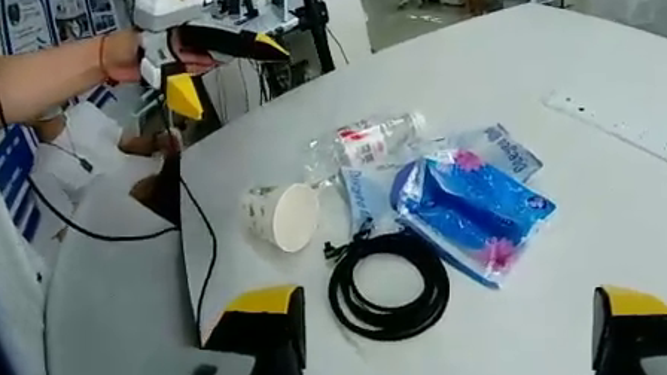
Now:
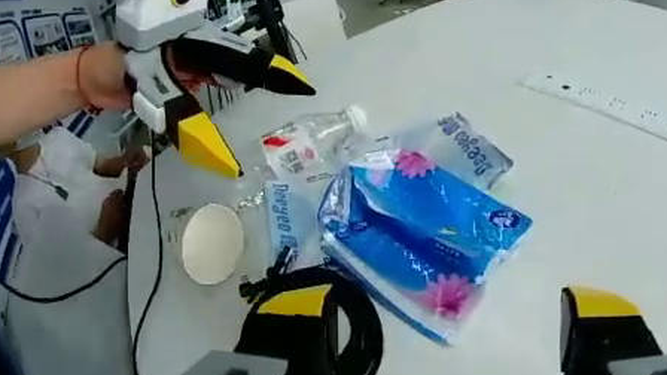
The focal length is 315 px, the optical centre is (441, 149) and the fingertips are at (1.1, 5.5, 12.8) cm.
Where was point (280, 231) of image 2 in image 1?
[358, 207]
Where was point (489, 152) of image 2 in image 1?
[525, 156]
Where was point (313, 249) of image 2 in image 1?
[388, 221]
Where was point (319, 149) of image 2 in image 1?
[388, 144]
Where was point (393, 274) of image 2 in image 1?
[457, 238]
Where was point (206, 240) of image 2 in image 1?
[292, 213]
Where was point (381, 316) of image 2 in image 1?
[447, 269]
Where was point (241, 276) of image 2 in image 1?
[324, 242]
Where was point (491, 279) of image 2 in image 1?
[531, 242]
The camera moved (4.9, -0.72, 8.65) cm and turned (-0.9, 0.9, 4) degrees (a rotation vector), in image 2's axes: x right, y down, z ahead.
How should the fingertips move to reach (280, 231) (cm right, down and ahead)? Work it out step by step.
Same point in image 1: (358, 207)
Lens distortion: too large to triangulate
Depth ≈ 23.9 cm
Right of the camera ≈ -13.8 cm
Down from the camera ≈ 7.1 cm
Offset = (right, down, depth) − fingertips = (-13.8, 7.1, 23.9) − (1.1, 5.5, 12.8) = (-14.9, 1.6, 11.1) cm
Between the fingers? no
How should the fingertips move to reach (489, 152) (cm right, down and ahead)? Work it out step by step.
Same point in image 1: (525, 156)
Lens distortion: too large to triangulate
Depth ≈ 26.4 cm
Right of the camera = (x − centre x) × depth / focal length = (489 − 441) × 26.4 / 315 = 4.0 cm
Down from the camera = (y − centre y) × depth / focal length = (152 − 149) × 26.4 / 315 = 0.3 cm
Offset = (right, down, depth) − fingertips = (4.0, 0.3, 26.4) − (1.1, 5.5, 12.8) = (2.9, -5.2, 13.6) cm
Between the fingers? no
